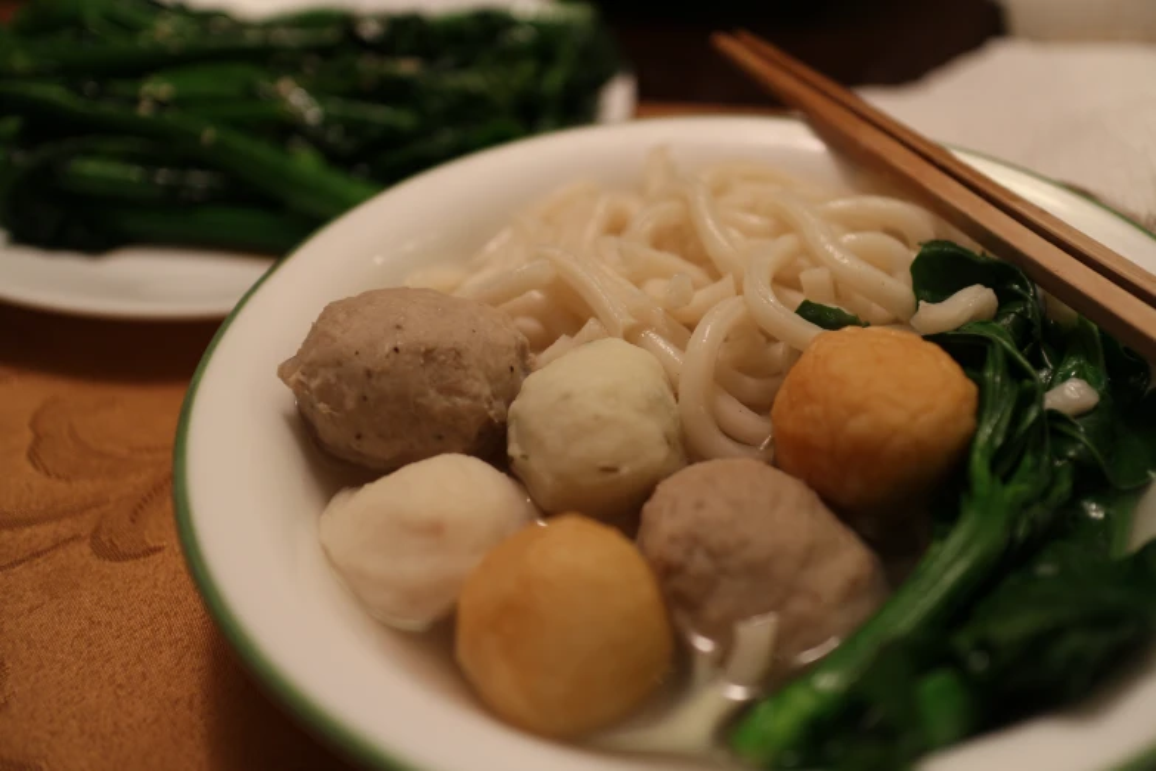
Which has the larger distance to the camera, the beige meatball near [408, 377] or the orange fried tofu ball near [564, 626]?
the beige meatball
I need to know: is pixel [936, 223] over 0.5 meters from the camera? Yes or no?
no
